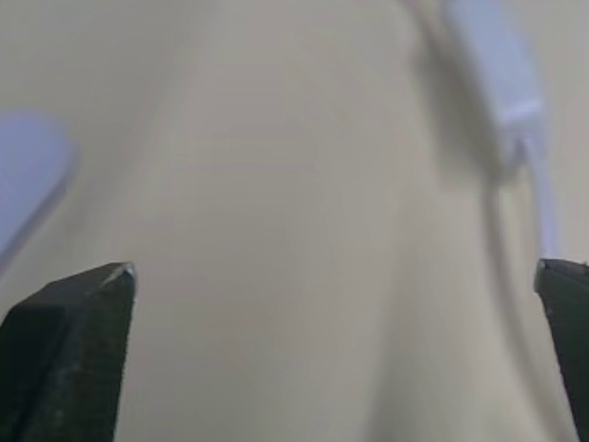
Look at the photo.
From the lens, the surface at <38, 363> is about 7 cm away.
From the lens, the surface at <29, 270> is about 18 cm away.
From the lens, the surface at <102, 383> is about 8 cm away.
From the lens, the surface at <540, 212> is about 19 cm away.
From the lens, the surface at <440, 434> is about 16 cm away.
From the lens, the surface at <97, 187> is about 19 cm away.
